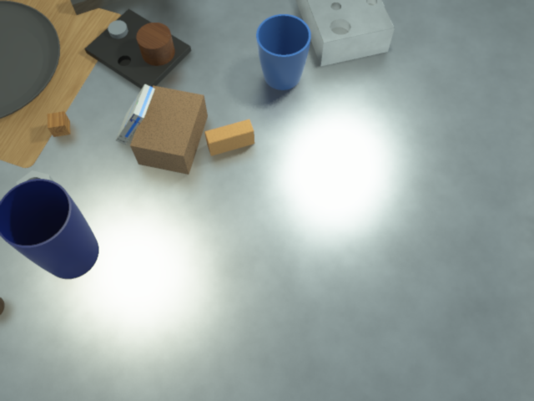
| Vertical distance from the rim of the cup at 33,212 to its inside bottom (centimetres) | 11.0 |
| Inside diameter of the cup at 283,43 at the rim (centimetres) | 6.2 |
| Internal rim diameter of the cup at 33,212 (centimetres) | 6.9 |
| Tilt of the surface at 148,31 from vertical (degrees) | 90 |
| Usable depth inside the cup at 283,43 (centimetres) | 7.5 |
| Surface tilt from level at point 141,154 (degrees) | 90 |
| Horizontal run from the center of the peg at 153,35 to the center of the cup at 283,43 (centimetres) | 17.0 |
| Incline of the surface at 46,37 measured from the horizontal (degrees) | 21 |
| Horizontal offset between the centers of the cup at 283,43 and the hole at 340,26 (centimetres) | 8.5 |
